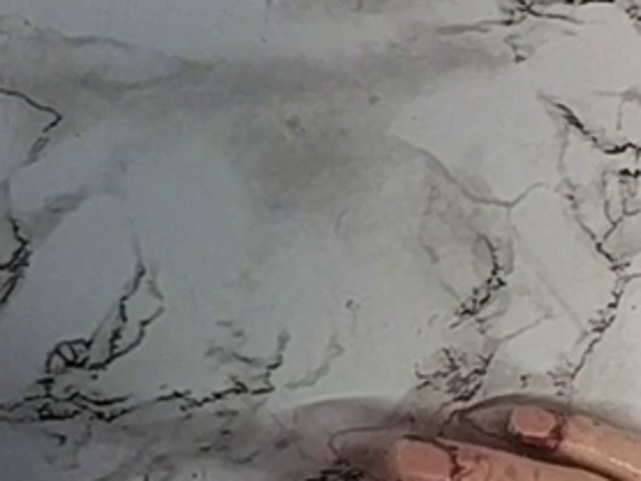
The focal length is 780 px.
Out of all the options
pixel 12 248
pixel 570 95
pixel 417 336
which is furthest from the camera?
pixel 570 95

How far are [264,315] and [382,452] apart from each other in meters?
0.038

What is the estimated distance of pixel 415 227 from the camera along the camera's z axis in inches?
6.67

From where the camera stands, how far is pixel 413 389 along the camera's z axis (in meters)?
0.164

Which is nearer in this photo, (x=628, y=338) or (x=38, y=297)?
(x=38, y=297)

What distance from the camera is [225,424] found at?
15.2 cm

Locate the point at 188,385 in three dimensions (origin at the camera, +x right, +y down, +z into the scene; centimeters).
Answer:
(-2.6, 2.8, 15.1)

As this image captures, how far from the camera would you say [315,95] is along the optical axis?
16.7cm

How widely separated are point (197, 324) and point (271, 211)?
28mm

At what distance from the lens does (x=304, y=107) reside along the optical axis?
16.6 centimetres

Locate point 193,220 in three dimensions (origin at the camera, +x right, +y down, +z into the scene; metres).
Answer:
(-0.026, -0.004, 0.156)

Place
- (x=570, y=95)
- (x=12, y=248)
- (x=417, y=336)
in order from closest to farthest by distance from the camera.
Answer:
(x=12, y=248) → (x=417, y=336) → (x=570, y=95)

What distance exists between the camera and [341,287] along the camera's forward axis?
163 mm

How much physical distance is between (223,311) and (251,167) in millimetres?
30

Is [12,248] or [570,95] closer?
[12,248]

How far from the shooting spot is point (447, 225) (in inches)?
6.76

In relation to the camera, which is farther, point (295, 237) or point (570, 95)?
point (570, 95)

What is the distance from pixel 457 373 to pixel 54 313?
0.086 meters

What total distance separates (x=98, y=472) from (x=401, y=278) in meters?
0.075

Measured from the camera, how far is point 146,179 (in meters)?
0.154

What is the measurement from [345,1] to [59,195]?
7.7 cm

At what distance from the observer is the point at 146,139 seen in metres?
0.155

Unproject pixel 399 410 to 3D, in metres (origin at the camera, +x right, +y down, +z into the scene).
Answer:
(0.017, 0.036, 0.163)
